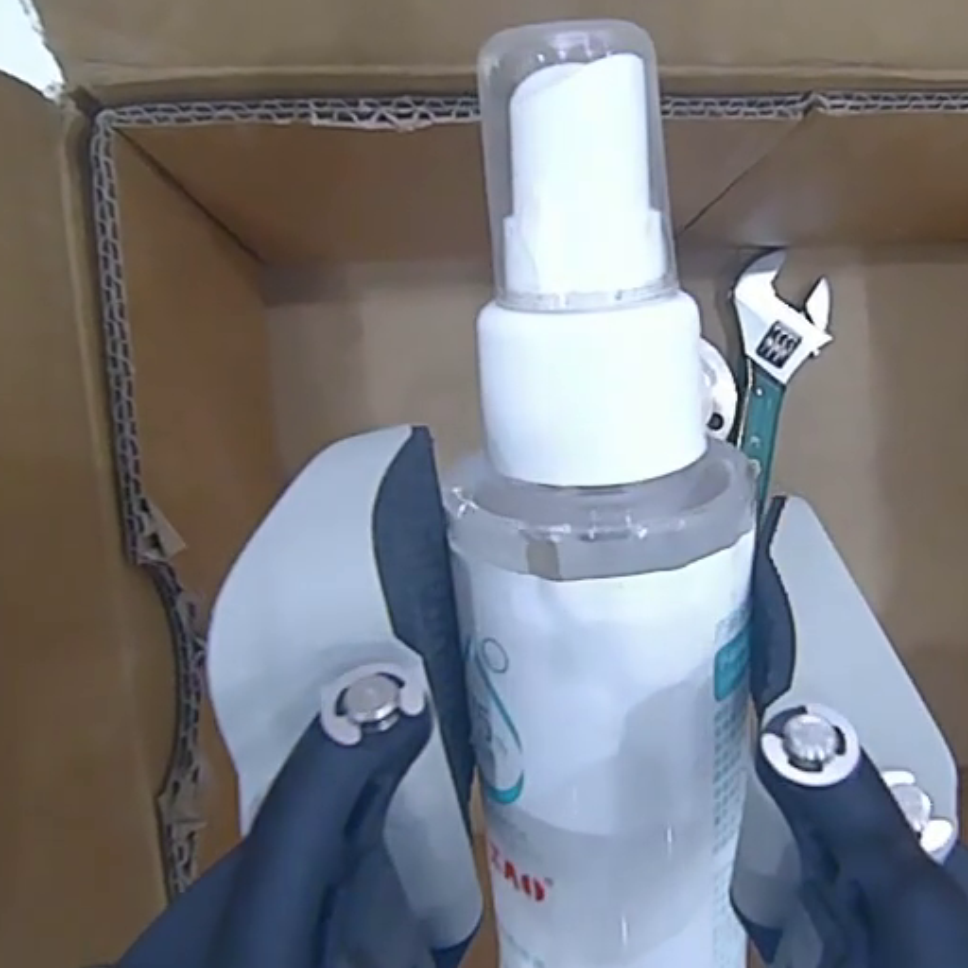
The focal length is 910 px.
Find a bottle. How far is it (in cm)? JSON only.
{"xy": [602, 524], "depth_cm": 9.8}
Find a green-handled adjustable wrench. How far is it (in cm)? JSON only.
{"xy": [777, 329], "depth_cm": 34.7}
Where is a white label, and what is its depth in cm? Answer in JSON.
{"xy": [609, 691], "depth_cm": 10.6}
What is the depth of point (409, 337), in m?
0.333
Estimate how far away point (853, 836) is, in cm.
7.8
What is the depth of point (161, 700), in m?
0.196
